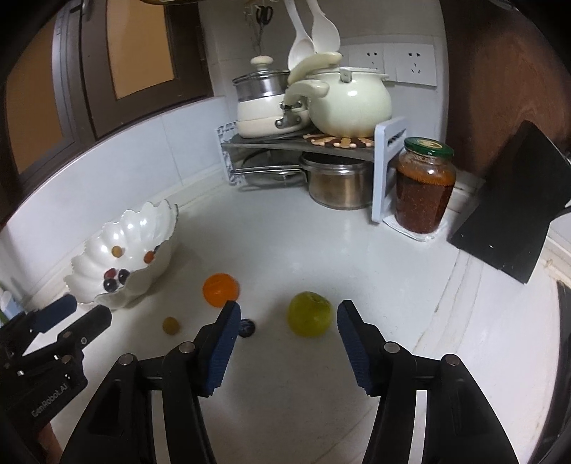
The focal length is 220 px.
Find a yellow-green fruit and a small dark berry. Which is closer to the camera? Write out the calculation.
Yellow-green fruit: at (310, 313), depth ≈ 20.0 cm
Small dark berry: at (110, 284), depth ≈ 28.8 cm
Comparison: 20.0 < 28.8
Closer to the camera: yellow-green fruit
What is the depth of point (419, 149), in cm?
24.7
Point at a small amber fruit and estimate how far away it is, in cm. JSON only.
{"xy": [171, 326], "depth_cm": 23.2}
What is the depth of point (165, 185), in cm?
48.2
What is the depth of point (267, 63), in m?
0.345
